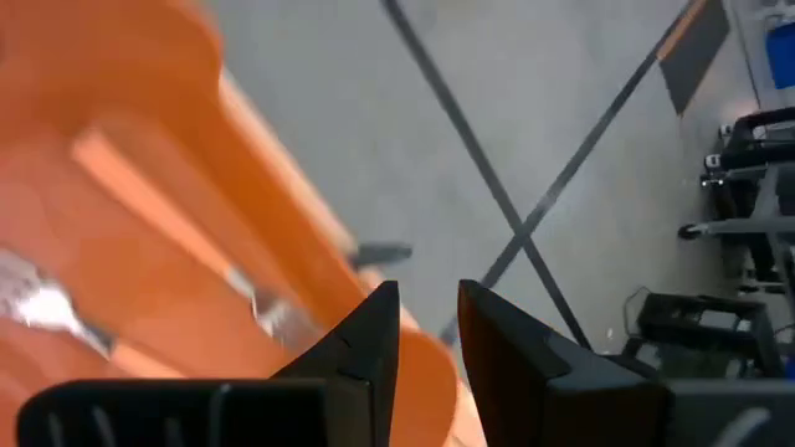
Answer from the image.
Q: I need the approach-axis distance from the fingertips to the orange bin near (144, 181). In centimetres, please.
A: Close to 14 cm.
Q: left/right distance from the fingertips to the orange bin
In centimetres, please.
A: Something like 16 cm to the left.
